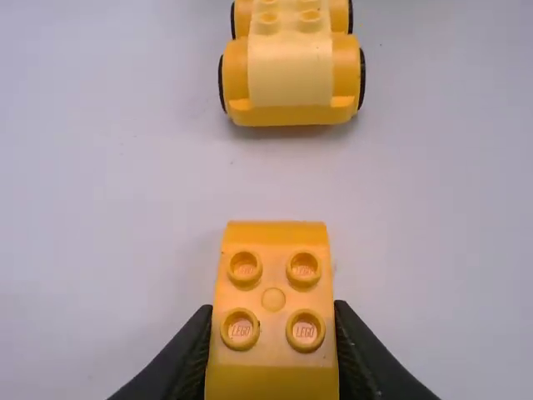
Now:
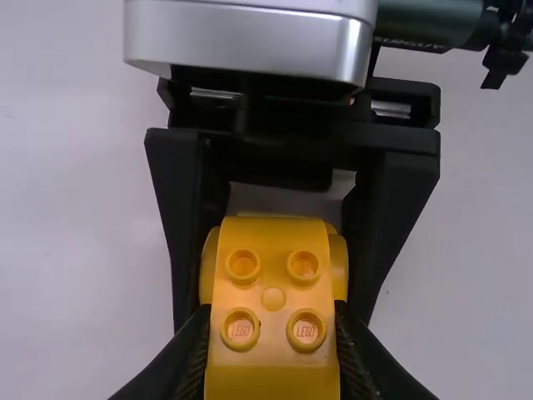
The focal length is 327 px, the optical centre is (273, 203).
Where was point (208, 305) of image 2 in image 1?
on the gripper
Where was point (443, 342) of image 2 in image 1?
[432, 75]
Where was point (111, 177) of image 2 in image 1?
[157, 12]
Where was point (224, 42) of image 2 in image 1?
out of view
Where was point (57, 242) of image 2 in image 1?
[120, 47]
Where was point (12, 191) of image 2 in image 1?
[80, 25]
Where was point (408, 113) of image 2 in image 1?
out of view
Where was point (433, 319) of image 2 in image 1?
[423, 65]
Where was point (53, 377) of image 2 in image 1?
[129, 109]
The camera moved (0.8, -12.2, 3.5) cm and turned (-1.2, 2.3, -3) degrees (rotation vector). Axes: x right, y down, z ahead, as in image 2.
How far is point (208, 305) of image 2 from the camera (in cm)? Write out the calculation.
Match in image 1: it moves with the camera, so can't triangulate
Estimated depth ≈ 8.8 cm
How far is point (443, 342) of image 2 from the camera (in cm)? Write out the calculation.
Match in image 1: (432, 75)
Lens distortion: small
Without the rotation = (432, 75) rotated by (1.2, -2.3, 3) degrees = (424, 78)
Parallax in y = 78 - 342 = -264 px
Pixels from centre = 78 - 203 = -125 px
Depth = (focal length * move down - pixels from centre * move ahead) / parallax = (327 * (-12.2) - (-125) * 3.5) / (-264) = (-3989.4 - (-437.5)) / (-264) = -3551.9 / (-264) = 13.5 cm
